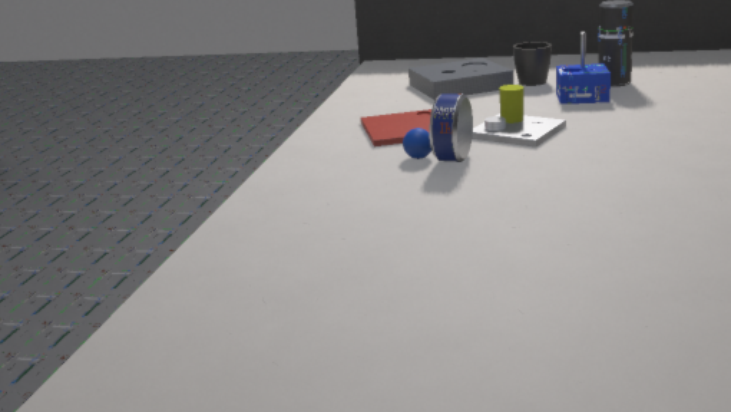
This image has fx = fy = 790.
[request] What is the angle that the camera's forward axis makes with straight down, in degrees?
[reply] 68
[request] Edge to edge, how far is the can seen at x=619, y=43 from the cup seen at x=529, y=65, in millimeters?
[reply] 76
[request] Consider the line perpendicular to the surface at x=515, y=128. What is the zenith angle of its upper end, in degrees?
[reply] 2
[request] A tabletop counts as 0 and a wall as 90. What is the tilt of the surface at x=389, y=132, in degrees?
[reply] 2
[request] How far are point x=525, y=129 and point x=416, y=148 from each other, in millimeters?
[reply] 171
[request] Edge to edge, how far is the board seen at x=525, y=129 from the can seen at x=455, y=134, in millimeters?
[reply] 47
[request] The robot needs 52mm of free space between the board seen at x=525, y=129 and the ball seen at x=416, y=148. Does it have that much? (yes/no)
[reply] Yes.
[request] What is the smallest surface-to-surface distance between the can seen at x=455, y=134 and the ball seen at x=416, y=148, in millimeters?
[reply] 8
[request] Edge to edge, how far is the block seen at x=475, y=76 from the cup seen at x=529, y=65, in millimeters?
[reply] 14
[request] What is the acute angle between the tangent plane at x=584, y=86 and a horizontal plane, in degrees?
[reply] 90
